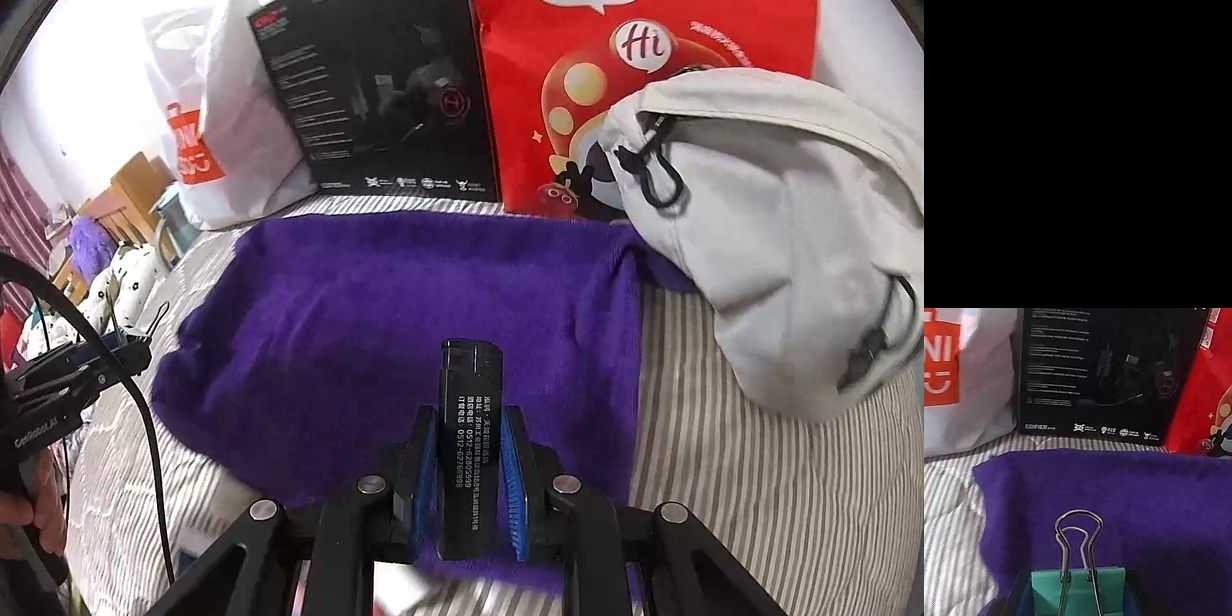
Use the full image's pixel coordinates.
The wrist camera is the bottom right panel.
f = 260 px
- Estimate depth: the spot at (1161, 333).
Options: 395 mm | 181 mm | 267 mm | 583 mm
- 267 mm
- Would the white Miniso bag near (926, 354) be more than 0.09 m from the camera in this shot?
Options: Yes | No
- Yes
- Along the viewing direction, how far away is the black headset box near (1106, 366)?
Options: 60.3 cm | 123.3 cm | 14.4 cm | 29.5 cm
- 29.5 cm
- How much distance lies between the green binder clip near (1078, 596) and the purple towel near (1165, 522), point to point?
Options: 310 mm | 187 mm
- 187 mm
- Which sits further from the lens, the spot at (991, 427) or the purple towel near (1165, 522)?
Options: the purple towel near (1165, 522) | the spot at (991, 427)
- the spot at (991, 427)
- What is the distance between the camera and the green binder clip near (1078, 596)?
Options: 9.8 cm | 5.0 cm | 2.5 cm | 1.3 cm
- 9.8 cm
